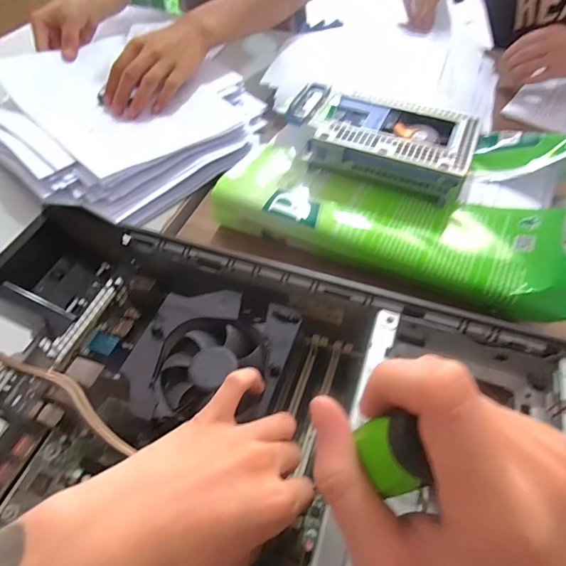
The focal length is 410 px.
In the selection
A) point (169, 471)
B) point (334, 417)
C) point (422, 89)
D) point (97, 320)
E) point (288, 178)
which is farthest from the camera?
point (422, 89)

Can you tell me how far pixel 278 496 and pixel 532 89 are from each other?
30.89 inches

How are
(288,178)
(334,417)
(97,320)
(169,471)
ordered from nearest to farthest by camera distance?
(334,417) → (169,471) → (97,320) → (288,178)

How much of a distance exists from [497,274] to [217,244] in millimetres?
301

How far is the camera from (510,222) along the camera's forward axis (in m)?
0.397

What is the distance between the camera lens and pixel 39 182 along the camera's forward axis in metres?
0.469

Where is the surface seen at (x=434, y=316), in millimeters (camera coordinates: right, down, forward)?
(109, 24, 296)

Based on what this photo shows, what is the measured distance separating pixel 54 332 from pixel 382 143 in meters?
0.341

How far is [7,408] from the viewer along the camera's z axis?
287 millimetres

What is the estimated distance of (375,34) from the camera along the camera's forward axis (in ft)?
2.404

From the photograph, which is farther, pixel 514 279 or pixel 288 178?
pixel 288 178

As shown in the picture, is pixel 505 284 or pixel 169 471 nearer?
pixel 169 471

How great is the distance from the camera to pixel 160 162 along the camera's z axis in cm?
50.9

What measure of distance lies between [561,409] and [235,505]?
0.682 ft

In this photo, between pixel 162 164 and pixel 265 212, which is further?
pixel 162 164

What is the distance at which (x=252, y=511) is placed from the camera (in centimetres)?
20.1

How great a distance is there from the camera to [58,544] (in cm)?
17.3

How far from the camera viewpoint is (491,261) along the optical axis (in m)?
0.376

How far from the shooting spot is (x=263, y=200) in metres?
0.434

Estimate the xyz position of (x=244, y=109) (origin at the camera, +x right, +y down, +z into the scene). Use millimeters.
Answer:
(-57, -263, 621)

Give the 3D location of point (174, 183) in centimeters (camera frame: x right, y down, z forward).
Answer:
(-13.6, -12.5, 51.4)

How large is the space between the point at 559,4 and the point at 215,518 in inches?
41.37

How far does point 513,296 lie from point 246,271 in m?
0.232
